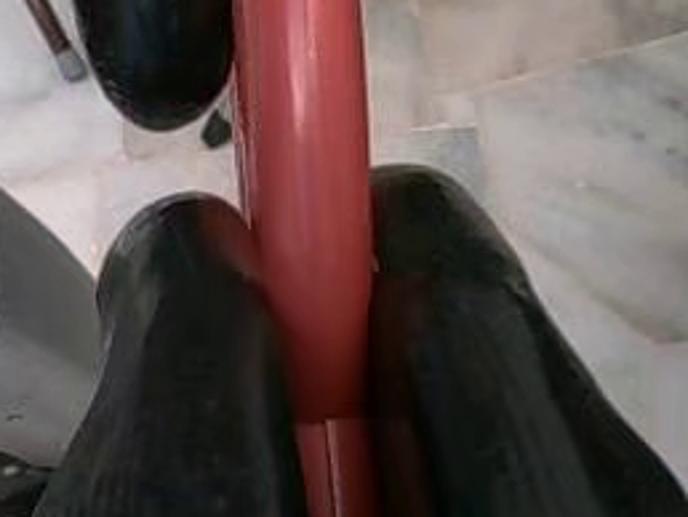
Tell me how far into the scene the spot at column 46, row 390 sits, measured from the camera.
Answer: about 14.3 inches
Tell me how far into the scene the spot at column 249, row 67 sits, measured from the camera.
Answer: about 3.3 inches
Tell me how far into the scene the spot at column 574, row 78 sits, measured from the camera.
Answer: about 45.2 inches
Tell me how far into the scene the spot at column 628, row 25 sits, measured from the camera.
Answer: about 46.7 inches
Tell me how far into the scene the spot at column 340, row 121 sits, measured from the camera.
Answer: about 3.3 inches
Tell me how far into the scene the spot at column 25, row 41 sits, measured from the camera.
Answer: about 46.9 inches
